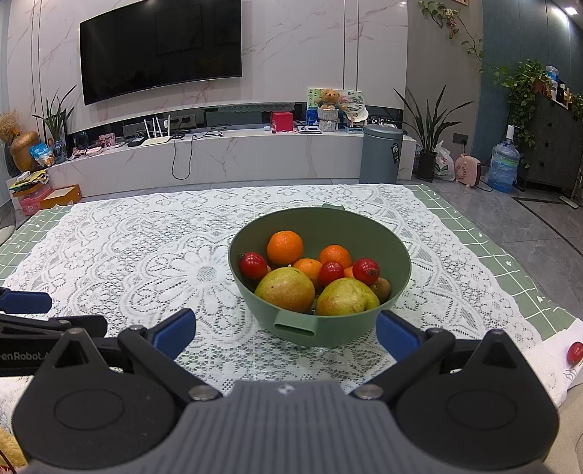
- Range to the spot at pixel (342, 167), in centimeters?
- Roughly 185 centimeters from the viewpoint.
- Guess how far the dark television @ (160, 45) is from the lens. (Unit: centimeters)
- I'd say 142 centimeters.
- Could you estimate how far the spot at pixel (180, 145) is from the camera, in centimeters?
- Approximately 167 centimeters.
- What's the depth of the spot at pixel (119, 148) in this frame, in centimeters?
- Its depth is about 168 centimeters.
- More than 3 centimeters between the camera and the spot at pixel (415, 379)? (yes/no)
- yes
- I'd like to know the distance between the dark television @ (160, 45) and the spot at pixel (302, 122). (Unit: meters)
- ~1.19 meters
